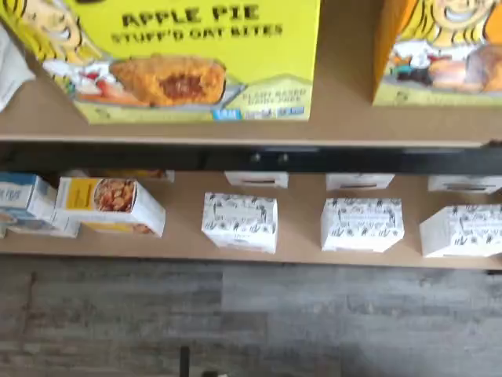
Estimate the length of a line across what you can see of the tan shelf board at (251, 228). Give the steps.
Actual size ≈ 15.2 cm
Edges: (250, 259), (253, 188)
Size in the image = √((253 − 250)² + (259 − 188)²) = 71 px
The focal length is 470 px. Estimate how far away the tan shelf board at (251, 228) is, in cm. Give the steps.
Distance = focal length × actual size / size in the image = 470 × 15.2 / 71 = 100.6 cm
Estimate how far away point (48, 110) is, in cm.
34.2
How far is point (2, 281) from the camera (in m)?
1.068
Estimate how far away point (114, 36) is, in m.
0.239
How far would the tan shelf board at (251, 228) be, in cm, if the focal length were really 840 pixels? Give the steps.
Distance = focal length × actual size / size in the image = 840 × 15.2 / 71 = 179.8 cm
